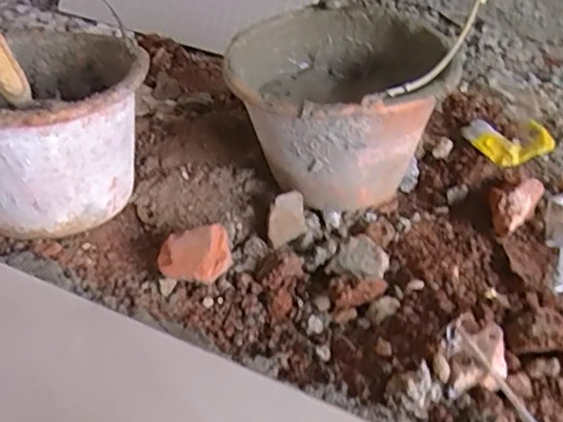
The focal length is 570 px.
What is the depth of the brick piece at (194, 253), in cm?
68.1
